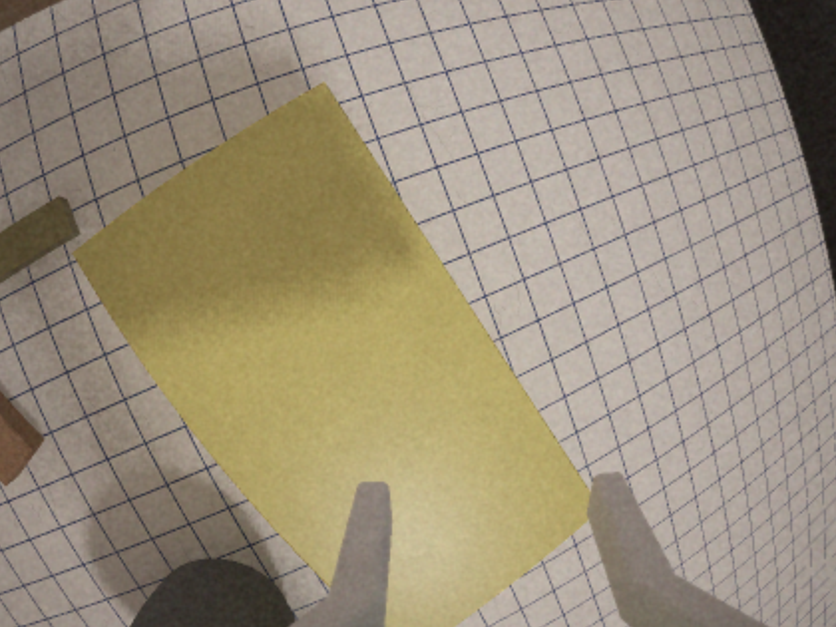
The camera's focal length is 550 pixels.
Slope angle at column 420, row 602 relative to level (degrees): 0
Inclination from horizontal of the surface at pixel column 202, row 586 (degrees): 82
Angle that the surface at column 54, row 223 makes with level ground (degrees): 1
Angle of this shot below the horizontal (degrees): 76
